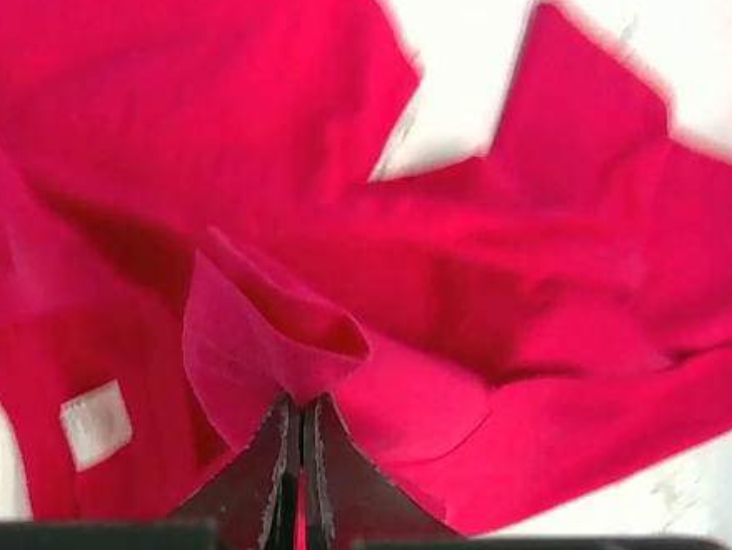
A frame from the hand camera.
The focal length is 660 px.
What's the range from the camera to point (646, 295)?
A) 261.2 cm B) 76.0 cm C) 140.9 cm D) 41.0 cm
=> D) 41.0 cm
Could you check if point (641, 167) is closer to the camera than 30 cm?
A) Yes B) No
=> B) No
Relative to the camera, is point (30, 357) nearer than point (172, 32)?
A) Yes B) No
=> A) Yes
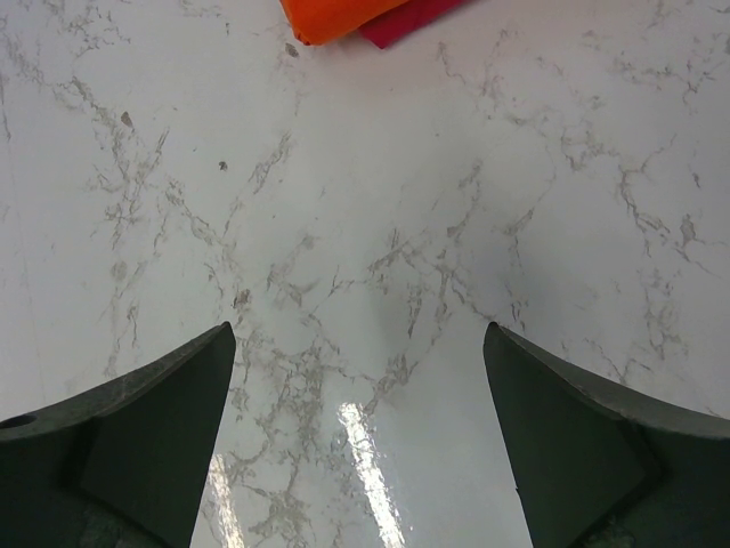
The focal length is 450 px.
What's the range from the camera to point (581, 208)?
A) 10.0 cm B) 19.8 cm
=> B) 19.8 cm
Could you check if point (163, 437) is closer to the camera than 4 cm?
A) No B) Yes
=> A) No
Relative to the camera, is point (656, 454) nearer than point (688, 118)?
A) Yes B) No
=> A) Yes
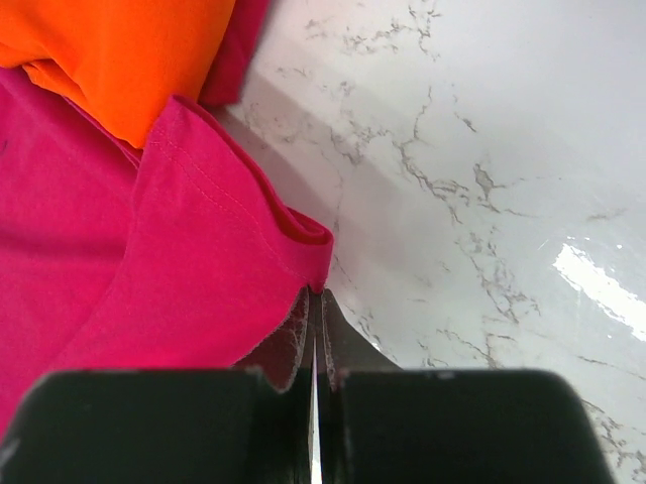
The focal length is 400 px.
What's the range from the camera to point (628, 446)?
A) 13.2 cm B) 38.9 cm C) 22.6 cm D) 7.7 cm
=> A) 13.2 cm
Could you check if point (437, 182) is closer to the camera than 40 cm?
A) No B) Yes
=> B) Yes
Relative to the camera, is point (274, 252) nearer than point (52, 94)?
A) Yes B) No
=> A) Yes
